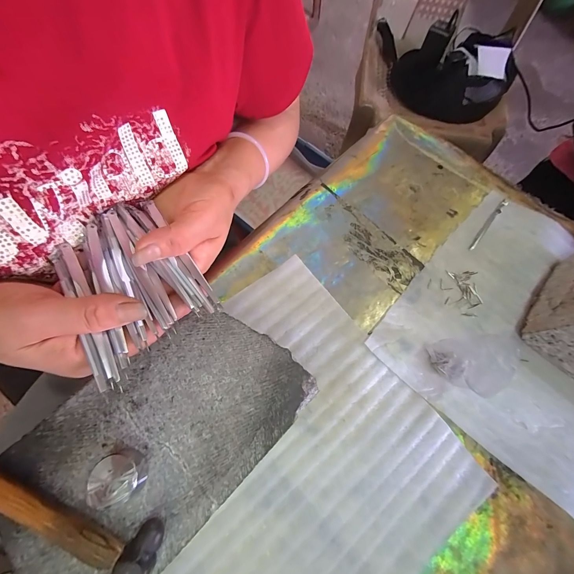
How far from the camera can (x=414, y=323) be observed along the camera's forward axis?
324mm

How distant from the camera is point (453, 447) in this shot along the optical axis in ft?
0.916

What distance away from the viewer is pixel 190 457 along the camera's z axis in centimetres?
22.0

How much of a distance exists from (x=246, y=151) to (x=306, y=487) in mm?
343

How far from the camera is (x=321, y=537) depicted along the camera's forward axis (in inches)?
9.82

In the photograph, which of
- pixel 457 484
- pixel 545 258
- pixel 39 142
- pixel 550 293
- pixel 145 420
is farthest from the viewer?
pixel 545 258

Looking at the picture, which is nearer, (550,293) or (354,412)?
(354,412)

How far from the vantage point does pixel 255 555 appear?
0.796 ft

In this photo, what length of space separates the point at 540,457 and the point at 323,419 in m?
0.224

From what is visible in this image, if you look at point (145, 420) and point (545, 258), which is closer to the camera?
point (145, 420)

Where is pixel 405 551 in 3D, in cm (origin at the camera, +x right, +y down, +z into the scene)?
(10.9, 24.4, 24.9)

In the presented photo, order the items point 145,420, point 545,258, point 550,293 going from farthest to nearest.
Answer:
point 545,258 > point 550,293 > point 145,420

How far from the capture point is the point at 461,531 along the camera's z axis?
0.259 metres

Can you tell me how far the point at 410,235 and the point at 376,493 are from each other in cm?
30.1

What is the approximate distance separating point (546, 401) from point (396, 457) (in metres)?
0.188

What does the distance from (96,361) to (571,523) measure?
44.5 centimetres

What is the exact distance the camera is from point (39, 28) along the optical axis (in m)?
0.132

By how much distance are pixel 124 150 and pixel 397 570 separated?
41.8cm

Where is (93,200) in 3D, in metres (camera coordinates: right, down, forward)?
(-0.143, -0.064, 0.200)

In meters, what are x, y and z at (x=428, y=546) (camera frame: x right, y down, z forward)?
(0.131, 0.241, 0.252)

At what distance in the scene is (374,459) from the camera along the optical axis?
271 millimetres

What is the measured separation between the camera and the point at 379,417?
0.284m
